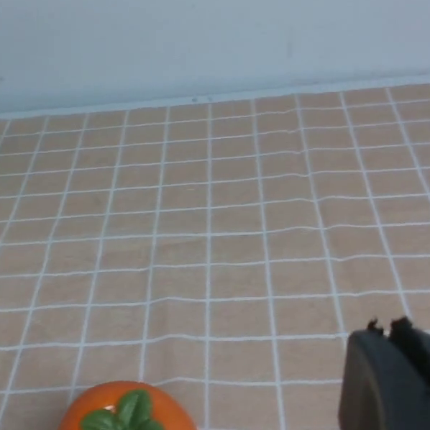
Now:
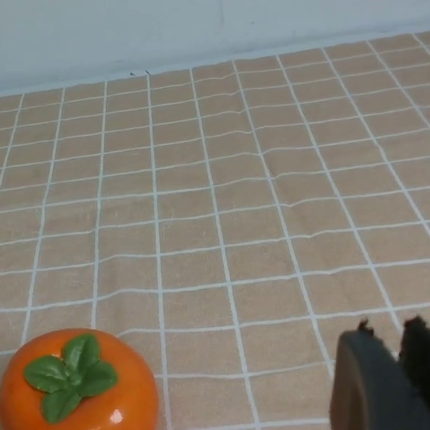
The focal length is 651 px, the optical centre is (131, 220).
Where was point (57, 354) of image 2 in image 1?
[111, 407]
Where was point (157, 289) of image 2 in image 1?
[205, 336]
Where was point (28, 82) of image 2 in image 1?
[91, 103]
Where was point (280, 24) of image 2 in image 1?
[343, 62]
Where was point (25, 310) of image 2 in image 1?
[78, 346]
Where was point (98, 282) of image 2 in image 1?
[149, 323]
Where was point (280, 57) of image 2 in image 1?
[343, 94]
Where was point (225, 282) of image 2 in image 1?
[270, 335]
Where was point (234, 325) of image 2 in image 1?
[276, 382]
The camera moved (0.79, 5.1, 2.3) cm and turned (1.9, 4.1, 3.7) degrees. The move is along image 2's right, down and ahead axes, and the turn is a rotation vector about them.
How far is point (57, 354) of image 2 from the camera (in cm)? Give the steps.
Same point in image 1: (111, 407)
Lens distortion: small
With the camera's turn undone = (111, 407) rotated by (-1.9, -4.1, -3.7) degrees = (77, 434)
Disparity in y = 434 - 354 = 80 px
Pixels from centre = 434 - 220 = 214 px
Depth = (focal length * move down - pixels from centre * move ahead) / disparity = (651 * 5.1 - 214 * 2.3) / 80 = (3320.1 - 492.2) / 80 = 2827.9 / 80 = 35.3 cm
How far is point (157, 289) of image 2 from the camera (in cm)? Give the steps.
Same point in image 1: (205, 336)
Lens distortion: small
With the camera's turn undone = (205, 336) rotated by (-1.9, -4.1, -3.7) degrees = (166, 354)
Disparity in y = 354 - 289 = 65 px
Pixels from centre = 354 - 220 = 134 px
Depth = (focal length * move down - pixels from centre * move ahead) / disparity = (651 * 5.1 - 134 * 2.3) / 65 = (3320.1 - 308.2) / 65 = 3011.9 / 65 = 46.3 cm
